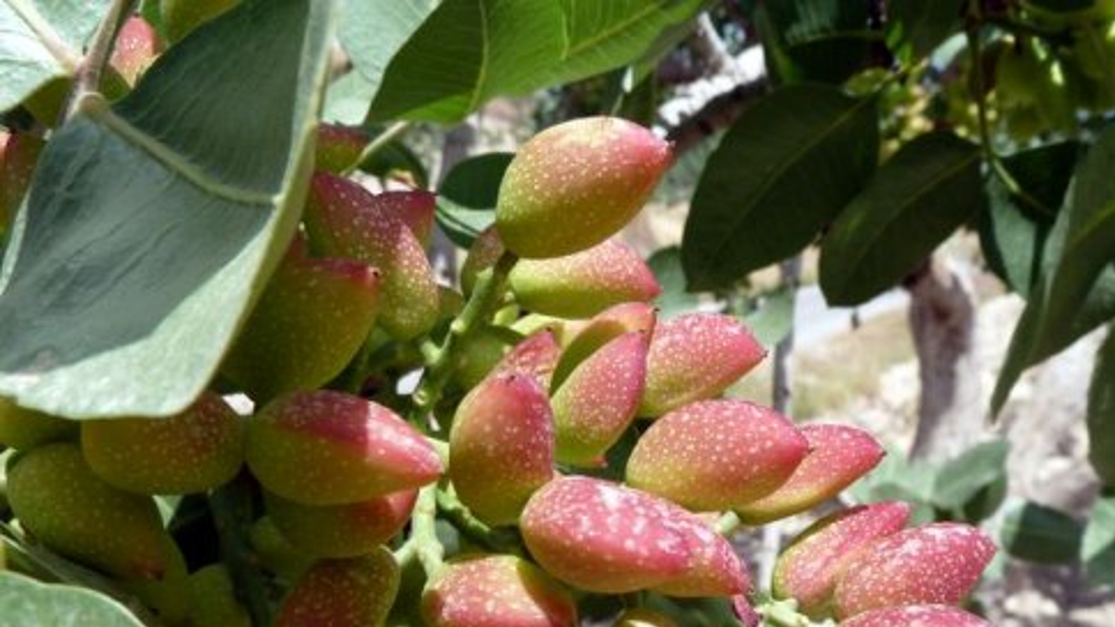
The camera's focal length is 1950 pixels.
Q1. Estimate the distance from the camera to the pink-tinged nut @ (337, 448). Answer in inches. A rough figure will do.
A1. 10

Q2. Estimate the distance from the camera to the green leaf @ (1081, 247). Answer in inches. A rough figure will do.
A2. 16

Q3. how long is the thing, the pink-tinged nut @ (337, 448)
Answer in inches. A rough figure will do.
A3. 1

